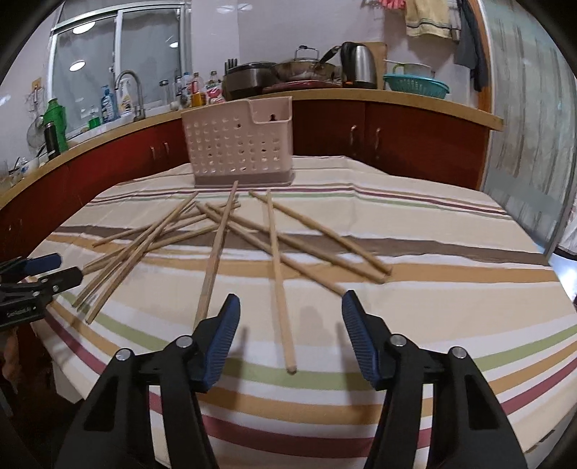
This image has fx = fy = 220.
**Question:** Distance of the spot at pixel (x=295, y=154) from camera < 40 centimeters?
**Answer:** No.

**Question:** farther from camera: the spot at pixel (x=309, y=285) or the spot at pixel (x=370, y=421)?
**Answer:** The spot at pixel (x=309, y=285).

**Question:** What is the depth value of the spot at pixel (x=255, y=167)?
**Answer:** 33.8 centimeters.

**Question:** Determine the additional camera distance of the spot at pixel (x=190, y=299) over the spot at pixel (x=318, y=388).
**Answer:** 6.0 centimeters.

